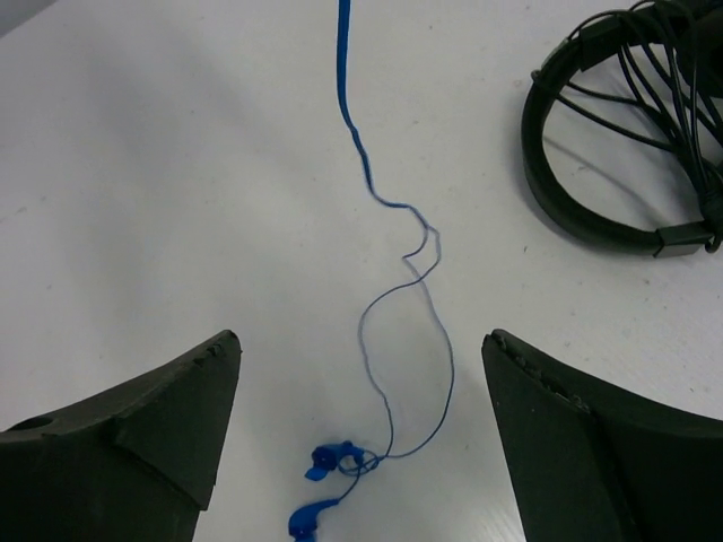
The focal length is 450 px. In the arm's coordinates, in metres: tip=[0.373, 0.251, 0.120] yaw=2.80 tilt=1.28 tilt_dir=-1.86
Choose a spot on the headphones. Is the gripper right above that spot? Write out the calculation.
Headphones: at (689, 28)
Where the gripper would land: (405, 402)
Gap right in the picture ≈ 0.183 m
Gap up in the picture ≈ 0.193 m
Picture right, in the arm's axes = (cos(yaw), sin(yaw)) = (cos(2.80), sin(2.80)) = (-0.942, 0.335)
Picture up, in the arm's axes = (-sin(yaw), cos(yaw)) = (-0.335, -0.942)
Move = gap right * picture right + gap up * picture up = 0.183 * (-0.942, 0.335) + 0.193 * (-0.335, -0.942) = (-0.237, -0.121) m
New position = tip + move = (0.373, 0.251) + (-0.237, -0.121) = (0.136, 0.130) m
Length of the move = sqrt((-0.237)^2 + (-0.121)^2) = 0.266 m
Lined up (within 0.02 m)? 0.266 >= 0.02, so no
